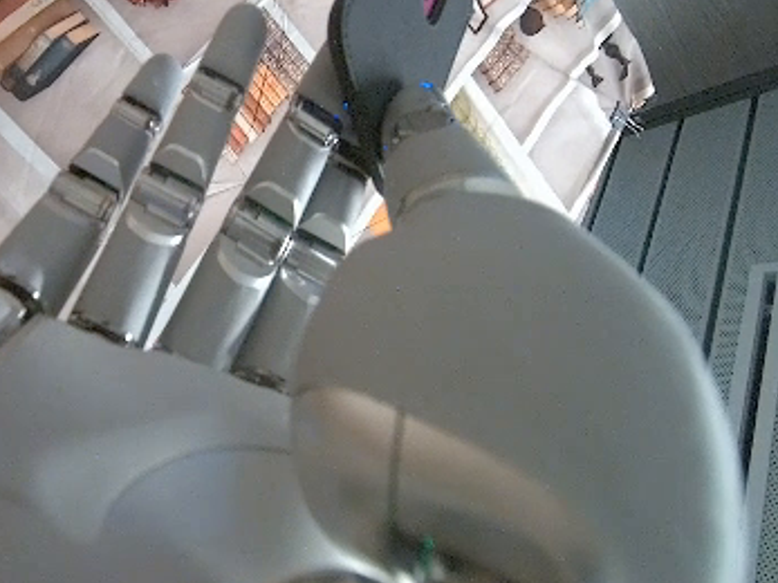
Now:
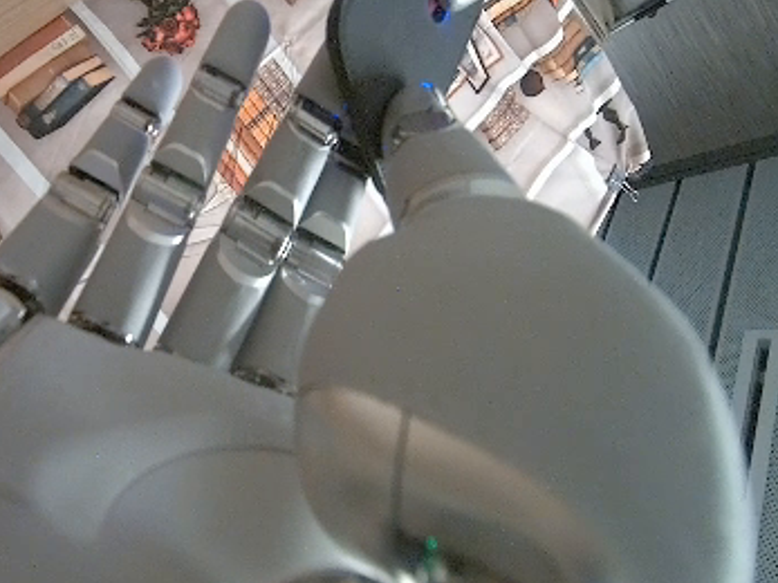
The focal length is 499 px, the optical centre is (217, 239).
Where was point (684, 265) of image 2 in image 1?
[689, 204]
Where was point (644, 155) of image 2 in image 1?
[648, 90]
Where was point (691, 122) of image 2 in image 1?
[693, 54]
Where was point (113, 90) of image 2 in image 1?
[100, 54]
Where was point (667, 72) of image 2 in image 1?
[666, 6]
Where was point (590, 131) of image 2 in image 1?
[592, 68]
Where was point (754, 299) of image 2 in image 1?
[761, 232]
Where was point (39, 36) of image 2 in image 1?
out of view
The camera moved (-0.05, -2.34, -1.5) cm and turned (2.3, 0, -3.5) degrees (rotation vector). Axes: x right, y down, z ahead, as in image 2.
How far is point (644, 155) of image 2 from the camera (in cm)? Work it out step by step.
Match in image 1: (648, 90)
Lens distortion: small, but non-square pixels can throw off triangulation
Depth by eye ≈ 99.6 cm
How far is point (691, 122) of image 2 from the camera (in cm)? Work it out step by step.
Match in image 1: (693, 54)
Lens distortion: small, but non-square pixels can throw off triangulation
Depth by eye ≈ 167.9 cm
